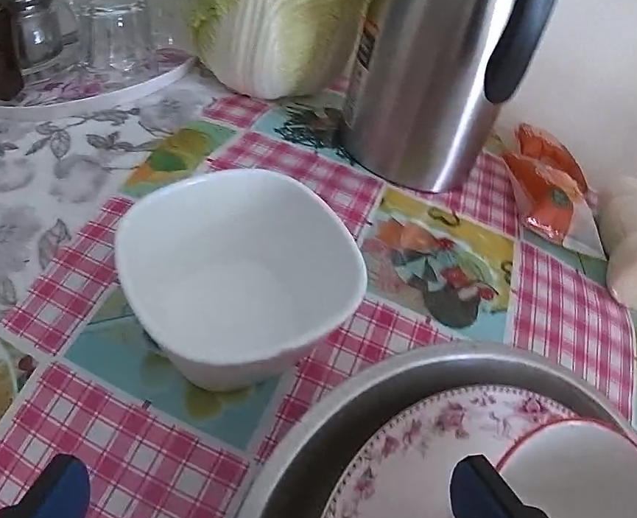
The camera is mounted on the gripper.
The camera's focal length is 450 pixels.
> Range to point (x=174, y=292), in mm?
approximately 250 mm
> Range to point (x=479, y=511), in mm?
approximately 90 mm
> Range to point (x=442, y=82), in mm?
approximately 304 mm
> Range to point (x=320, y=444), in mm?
approximately 156 mm
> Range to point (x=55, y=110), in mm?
approximately 350 mm
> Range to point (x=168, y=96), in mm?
approximately 398 mm
